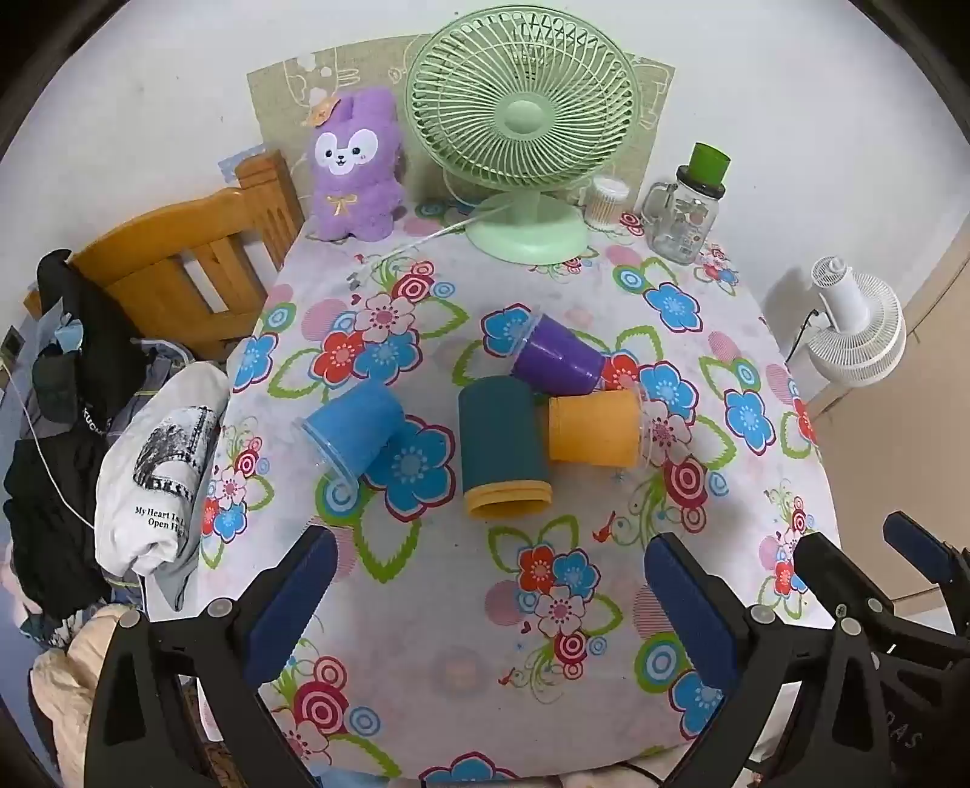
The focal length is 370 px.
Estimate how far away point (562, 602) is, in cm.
27.3
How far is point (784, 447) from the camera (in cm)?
34.1
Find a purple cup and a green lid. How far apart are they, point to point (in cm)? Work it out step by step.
Purple cup: at (553, 359), depth ≈ 31.1 cm
Green lid: at (709, 165), depth ≈ 33.2 cm
Difference in the image plane ≈ 36.0 cm
Depth difference = 33.2 - 31.1 = 2.1 cm
Distance = √(difference in the image plane² + depth difference²) = √(36.0² + 2.1²) = 36.1 cm
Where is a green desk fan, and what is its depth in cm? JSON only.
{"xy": [530, 121], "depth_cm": 24.3}
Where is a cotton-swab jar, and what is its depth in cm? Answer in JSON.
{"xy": [607, 195], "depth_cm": 44.3}
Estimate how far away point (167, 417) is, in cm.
43.8
